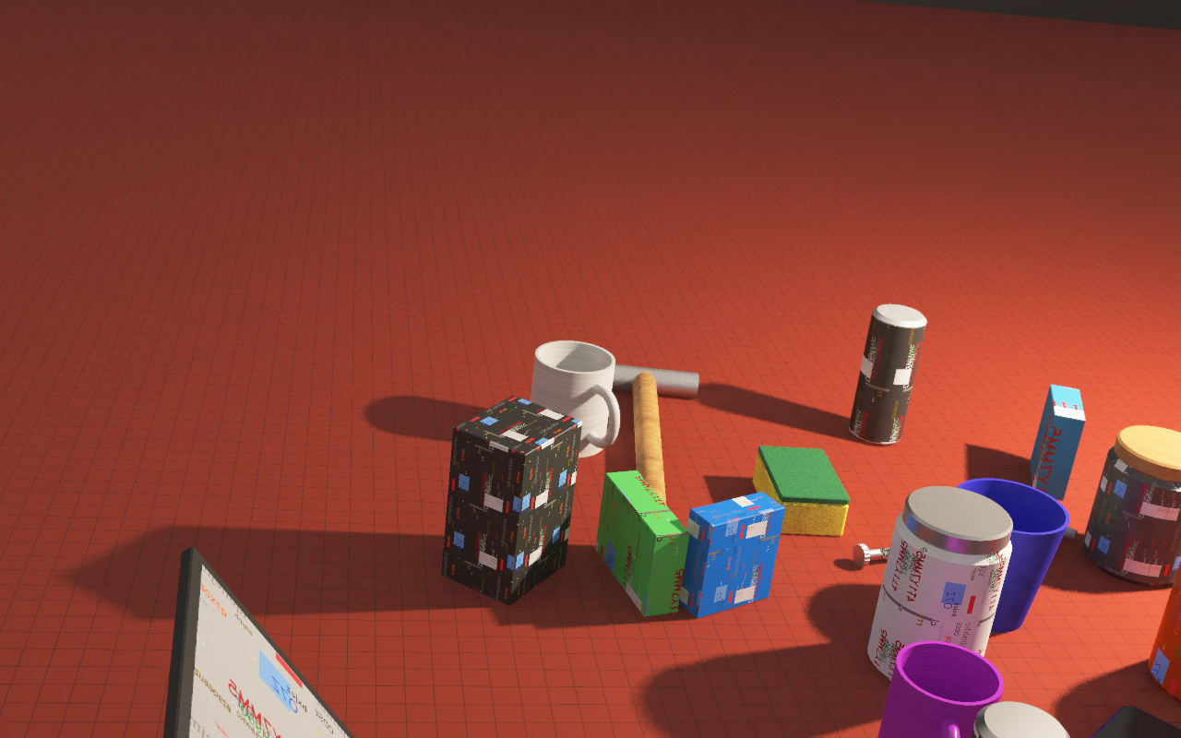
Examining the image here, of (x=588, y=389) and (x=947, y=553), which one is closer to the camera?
(x=947, y=553)

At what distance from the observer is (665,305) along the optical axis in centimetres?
172.2

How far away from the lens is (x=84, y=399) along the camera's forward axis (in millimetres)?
1329

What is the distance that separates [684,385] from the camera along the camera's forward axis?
1.468 meters

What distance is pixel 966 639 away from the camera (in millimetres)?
1026

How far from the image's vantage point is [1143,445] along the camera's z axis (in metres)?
1.217

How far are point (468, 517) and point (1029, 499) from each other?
1.486 feet

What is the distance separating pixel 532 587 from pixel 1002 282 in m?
1.064

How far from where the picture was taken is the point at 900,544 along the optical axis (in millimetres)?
1026

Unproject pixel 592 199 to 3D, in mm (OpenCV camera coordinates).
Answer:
(3, -246, 2086)

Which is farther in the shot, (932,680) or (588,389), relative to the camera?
(588,389)

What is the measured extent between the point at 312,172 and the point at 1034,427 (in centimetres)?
107.6

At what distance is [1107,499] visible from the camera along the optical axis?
122.8 cm

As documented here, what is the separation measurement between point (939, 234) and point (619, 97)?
811mm

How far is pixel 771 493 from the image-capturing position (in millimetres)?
1256

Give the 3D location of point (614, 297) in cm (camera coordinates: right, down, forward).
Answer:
(2.9, -8.6, 172.9)

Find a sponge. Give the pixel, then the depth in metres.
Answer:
(803, 489), 1.242 metres

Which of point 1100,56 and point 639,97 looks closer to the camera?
point 639,97
